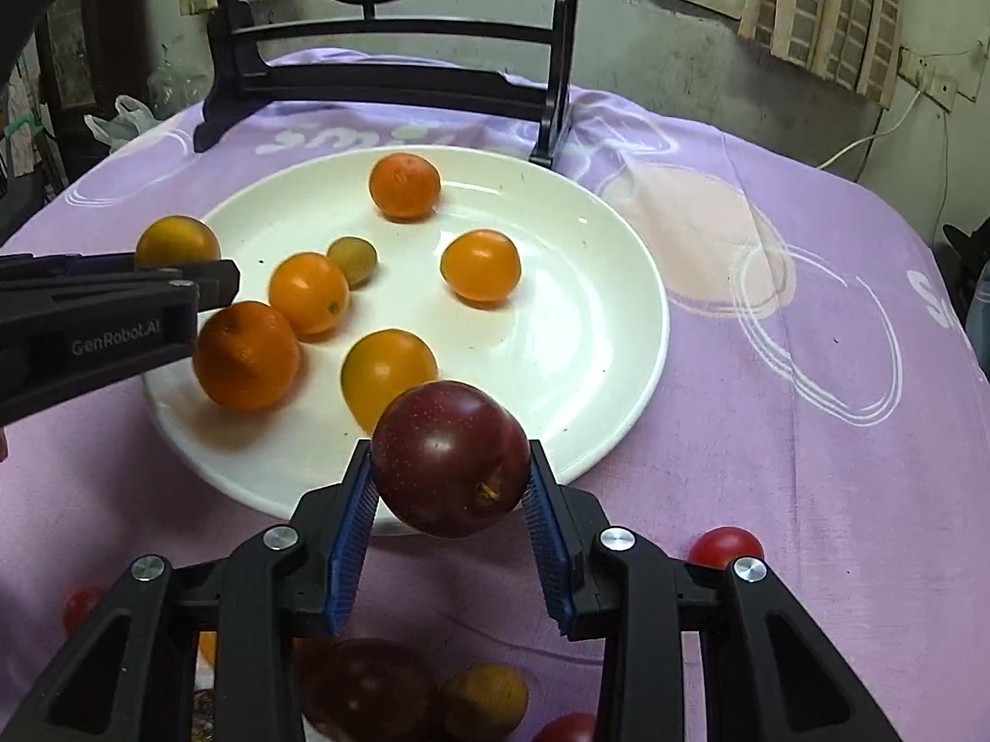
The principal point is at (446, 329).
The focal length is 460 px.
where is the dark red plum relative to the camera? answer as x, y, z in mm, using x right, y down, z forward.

(0, 25, 96)

